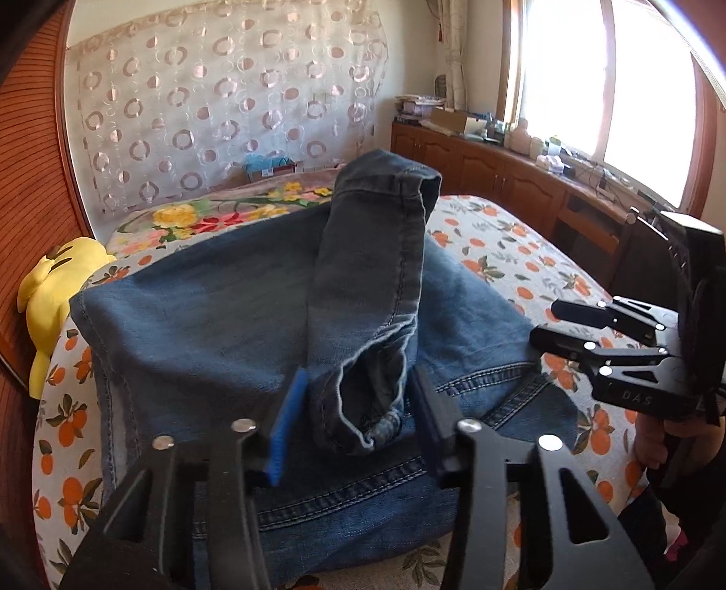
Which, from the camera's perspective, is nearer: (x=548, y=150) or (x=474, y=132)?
(x=548, y=150)

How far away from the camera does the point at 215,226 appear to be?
2.809ft

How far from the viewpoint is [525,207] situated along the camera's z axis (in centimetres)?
115.2

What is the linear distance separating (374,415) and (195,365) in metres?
0.092

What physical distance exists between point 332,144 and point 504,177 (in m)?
1.167

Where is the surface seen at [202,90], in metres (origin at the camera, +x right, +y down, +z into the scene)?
(-0.932, -1.303, 1.140)

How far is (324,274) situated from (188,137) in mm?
1843

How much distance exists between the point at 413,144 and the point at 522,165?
2.835 ft

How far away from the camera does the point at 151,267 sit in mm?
163

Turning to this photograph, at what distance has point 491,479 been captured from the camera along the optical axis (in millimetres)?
53

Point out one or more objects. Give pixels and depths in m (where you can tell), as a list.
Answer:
- yellow plush toy [50, 291]
- wooden cabinet [499, 173]: 1.218 m
- floral blanket [227, 213]: 0.927 m

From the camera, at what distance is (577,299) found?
10.04 inches

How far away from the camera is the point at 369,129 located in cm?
174.7

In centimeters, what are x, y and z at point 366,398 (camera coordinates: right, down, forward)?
(0.5, 4.2, 12.3)

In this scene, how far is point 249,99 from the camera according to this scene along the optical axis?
132.5 centimetres

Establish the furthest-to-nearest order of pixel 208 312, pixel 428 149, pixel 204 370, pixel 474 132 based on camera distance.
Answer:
pixel 428 149, pixel 474 132, pixel 208 312, pixel 204 370

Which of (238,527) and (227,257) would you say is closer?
(238,527)

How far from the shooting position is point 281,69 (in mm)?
1263
